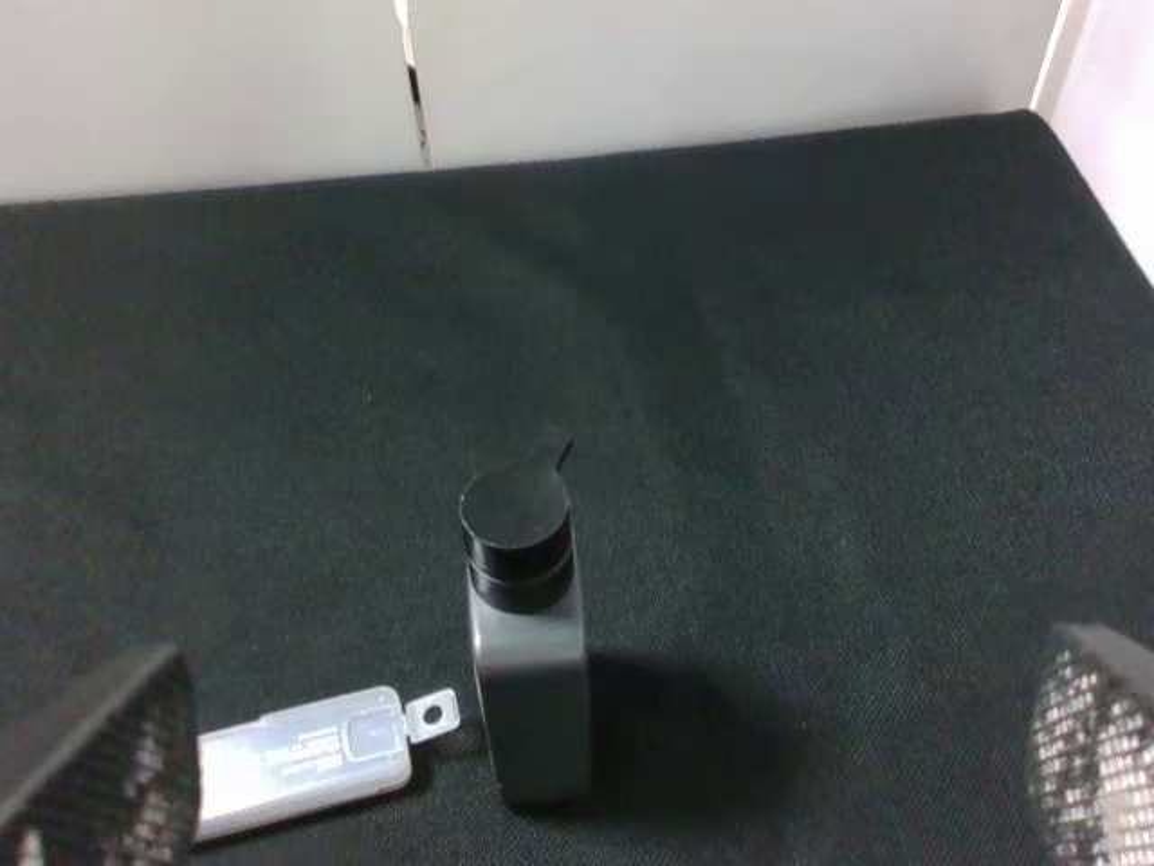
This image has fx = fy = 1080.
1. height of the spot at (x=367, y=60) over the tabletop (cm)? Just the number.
6.8
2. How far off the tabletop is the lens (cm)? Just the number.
36.7
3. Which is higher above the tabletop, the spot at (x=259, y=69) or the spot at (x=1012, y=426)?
spot at (x=259, y=69)
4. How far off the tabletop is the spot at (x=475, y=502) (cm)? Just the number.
13.4
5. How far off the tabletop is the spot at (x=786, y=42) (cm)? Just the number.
5.4
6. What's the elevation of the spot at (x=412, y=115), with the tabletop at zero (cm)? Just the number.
3.2
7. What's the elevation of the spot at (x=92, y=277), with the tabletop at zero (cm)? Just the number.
0.0
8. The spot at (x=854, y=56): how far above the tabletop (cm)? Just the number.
4.1
